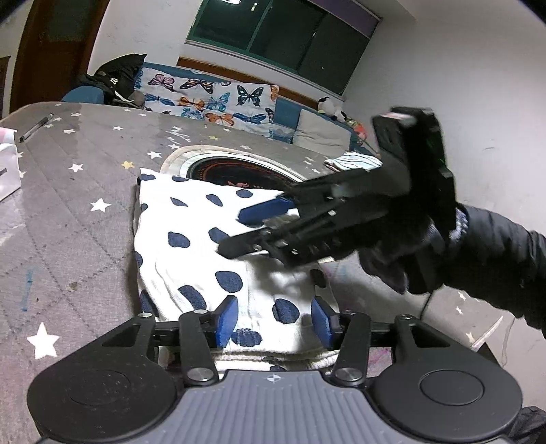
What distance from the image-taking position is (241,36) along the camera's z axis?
2.13 metres

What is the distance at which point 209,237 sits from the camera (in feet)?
0.69

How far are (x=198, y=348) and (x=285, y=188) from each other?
401 mm

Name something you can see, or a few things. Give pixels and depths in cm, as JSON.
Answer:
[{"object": "folded dotted cloth", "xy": [204, 246], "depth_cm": 19.8}]

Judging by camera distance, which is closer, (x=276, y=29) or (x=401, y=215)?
(x=401, y=215)

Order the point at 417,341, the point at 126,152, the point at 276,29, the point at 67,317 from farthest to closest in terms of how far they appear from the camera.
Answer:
the point at 276,29 > the point at 126,152 > the point at 67,317 > the point at 417,341

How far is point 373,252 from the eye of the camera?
0.21 m

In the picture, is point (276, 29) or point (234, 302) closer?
point (234, 302)

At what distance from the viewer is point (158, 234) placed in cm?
18.2

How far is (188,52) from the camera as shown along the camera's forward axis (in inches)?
75.78

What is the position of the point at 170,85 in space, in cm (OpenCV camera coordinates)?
(-78.1, -114.5, 152.3)

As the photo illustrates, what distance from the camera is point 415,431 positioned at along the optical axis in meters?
0.04

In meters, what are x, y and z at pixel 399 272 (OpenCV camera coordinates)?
(0.114, 0.030, 0.212)

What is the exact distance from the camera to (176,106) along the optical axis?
5.153 feet

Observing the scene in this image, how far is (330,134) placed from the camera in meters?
2.23

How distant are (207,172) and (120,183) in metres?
0.15

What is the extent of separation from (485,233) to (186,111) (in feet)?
6.24

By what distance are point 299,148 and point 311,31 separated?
2.74 meters
